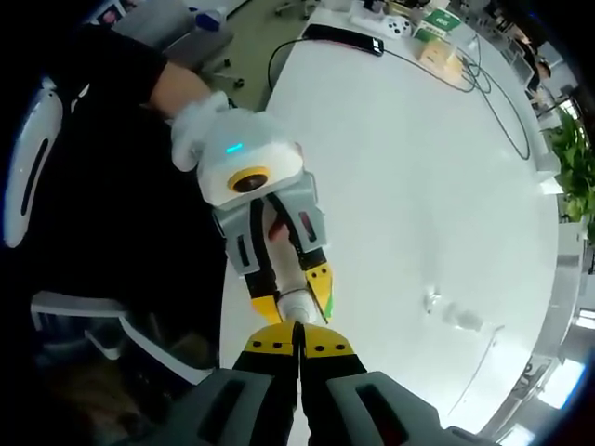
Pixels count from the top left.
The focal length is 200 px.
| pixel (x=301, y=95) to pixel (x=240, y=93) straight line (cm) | 111.6 |
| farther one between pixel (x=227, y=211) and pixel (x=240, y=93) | pixel (x=240, y=93) |
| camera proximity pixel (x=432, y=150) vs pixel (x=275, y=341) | pixel (x=275, y=341) |
